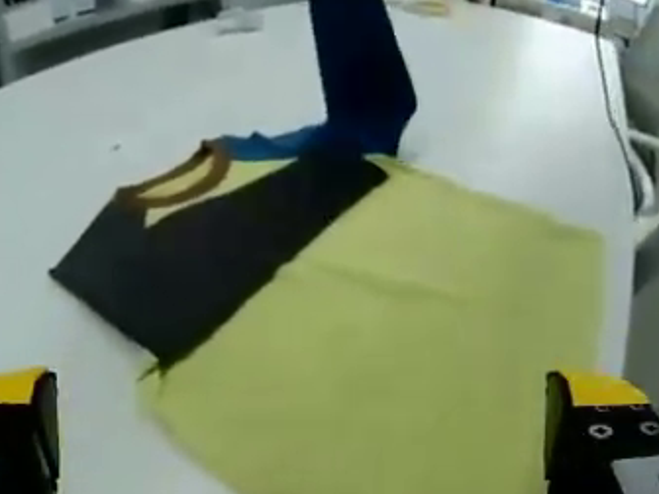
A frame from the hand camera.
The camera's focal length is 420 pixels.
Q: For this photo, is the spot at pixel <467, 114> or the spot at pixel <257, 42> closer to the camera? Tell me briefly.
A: The spot at pixel <467, 114> is in front.
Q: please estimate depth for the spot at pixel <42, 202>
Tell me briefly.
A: The camera is 379 millimeters from the spot at pixel <42, 202>.
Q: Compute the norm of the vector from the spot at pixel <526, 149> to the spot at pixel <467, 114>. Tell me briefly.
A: Roughly 122 millimeters in a straight line.
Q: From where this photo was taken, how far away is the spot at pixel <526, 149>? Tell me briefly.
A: Close to 504 millimeters.
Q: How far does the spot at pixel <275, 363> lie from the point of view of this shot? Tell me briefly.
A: Looks like 260 millimeters.
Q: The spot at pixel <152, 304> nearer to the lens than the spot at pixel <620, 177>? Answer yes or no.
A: Yes
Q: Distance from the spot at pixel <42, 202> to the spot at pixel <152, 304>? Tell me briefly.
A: About 228 millimeters apart.
